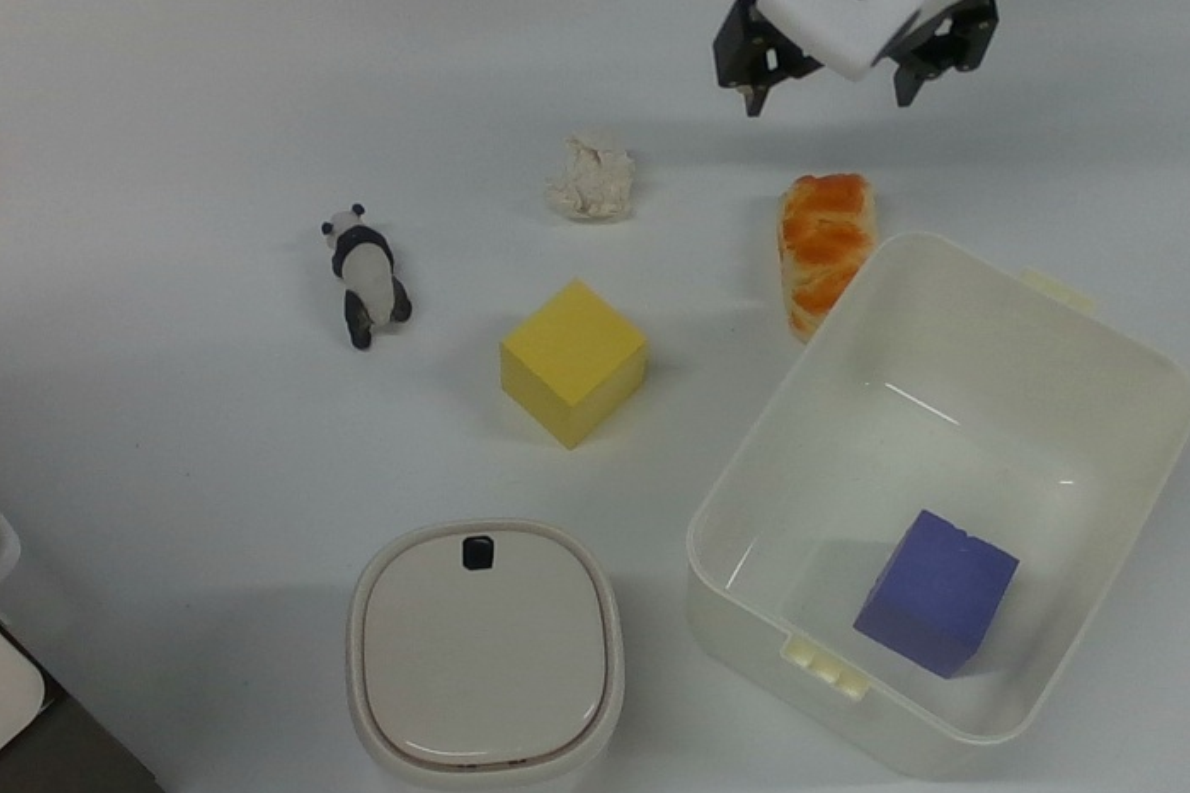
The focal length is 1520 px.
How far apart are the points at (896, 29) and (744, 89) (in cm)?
18.4
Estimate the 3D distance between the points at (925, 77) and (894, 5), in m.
0.183
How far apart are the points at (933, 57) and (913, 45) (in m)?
0.080
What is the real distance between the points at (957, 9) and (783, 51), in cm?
9.6
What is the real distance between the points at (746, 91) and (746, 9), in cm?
7.5
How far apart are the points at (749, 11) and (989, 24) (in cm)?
13.3
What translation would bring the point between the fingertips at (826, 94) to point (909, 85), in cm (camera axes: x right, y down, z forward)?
4.6, 0.0, -2.0
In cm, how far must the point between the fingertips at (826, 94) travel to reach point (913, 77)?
5.4
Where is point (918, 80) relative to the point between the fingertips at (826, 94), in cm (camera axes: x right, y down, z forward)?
4.9, -0.1, -3.1
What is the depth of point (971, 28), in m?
0.831
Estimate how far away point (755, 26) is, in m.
0.811
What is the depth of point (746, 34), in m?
0.817
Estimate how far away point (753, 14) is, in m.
0.813
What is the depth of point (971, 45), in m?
0.848
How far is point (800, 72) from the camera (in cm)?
85.0
